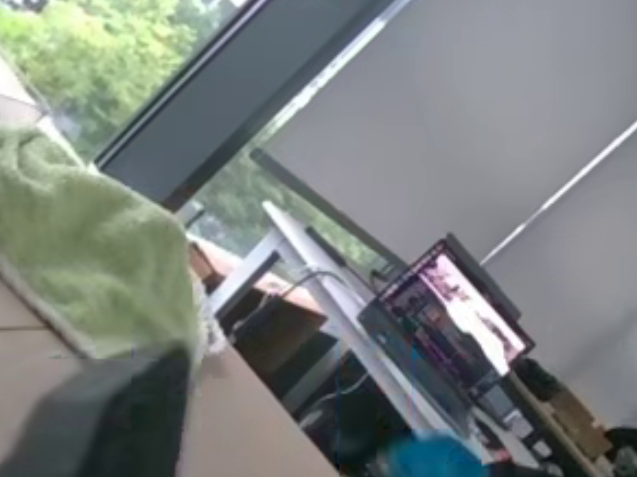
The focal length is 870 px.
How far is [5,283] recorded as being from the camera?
46.8 centimetres

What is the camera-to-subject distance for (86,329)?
19.01 inches

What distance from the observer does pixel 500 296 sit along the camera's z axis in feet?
4.152

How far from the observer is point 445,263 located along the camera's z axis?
1.241 metres

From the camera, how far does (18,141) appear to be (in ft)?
1.690

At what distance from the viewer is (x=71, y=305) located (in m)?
0.483

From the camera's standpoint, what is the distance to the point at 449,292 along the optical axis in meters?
1.227

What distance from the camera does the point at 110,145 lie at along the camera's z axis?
3.725ft

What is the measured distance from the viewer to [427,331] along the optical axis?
1191mm
